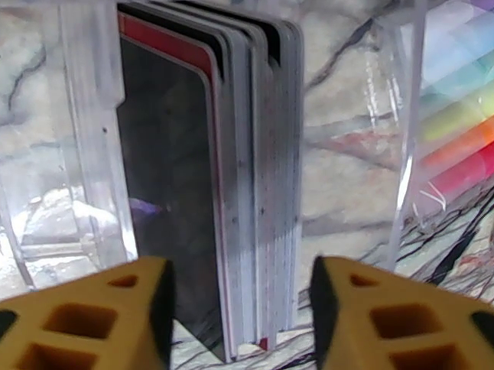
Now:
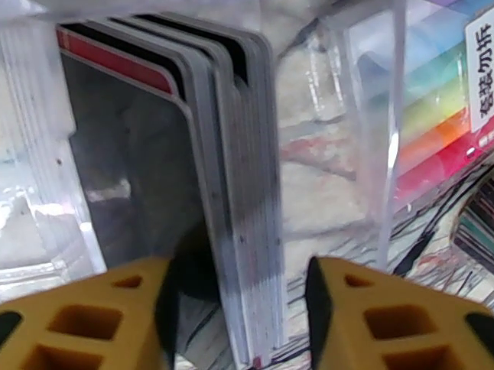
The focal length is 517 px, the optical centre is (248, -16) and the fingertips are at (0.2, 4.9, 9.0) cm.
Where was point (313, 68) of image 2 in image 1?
[367, 65]
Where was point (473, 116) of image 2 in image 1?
out of view
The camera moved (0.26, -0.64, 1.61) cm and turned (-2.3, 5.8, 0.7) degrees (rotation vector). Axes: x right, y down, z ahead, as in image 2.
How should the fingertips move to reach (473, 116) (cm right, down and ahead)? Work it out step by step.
Same point in image 1: out of view, so can't triangulate
Depth by eye ≈ 18.8 cm
Right of the camera ≈ 9.1 cm
Down from the camera ≈ 5.4 cm
Offset = (right, down, depth) - fingertips = (9.1, 5.4, 18.8) - (0.2, 4.9, 9.0) = (8.9, 0.5, 9.8) cm
Between the fingers? no
